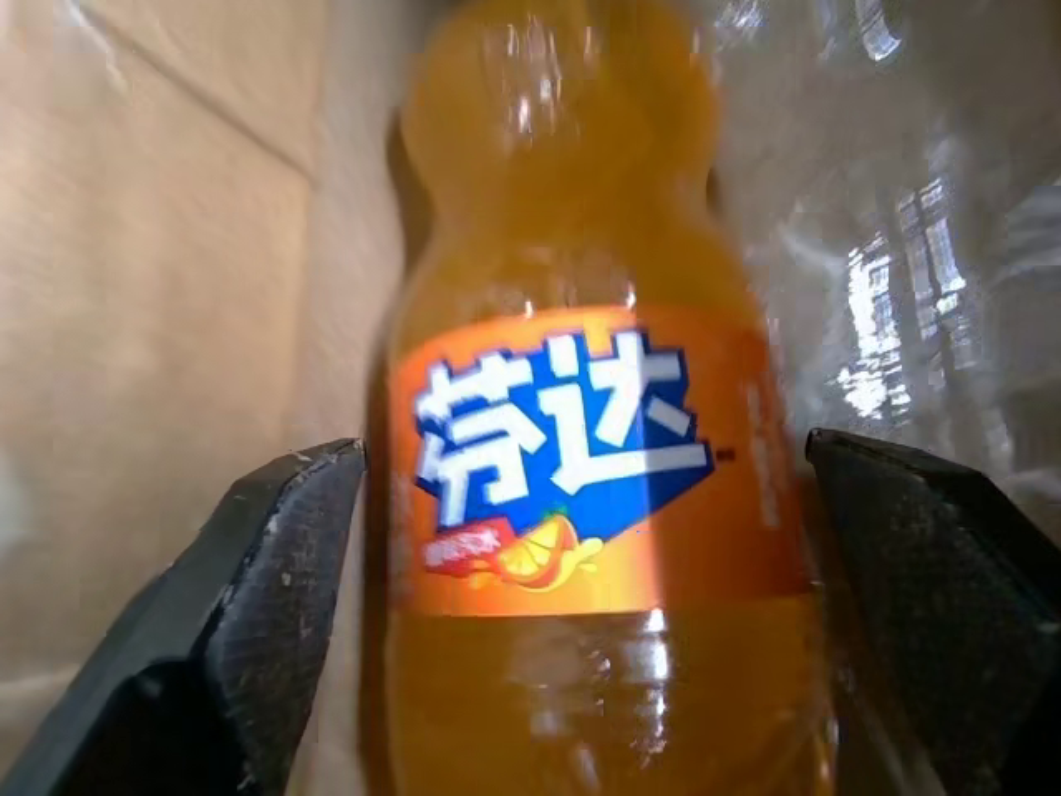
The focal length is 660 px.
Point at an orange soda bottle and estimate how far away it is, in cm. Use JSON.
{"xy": [605, 622], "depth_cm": 7.7}
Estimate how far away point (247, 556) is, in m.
0.07
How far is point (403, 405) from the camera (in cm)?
9.6
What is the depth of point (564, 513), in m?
0.08
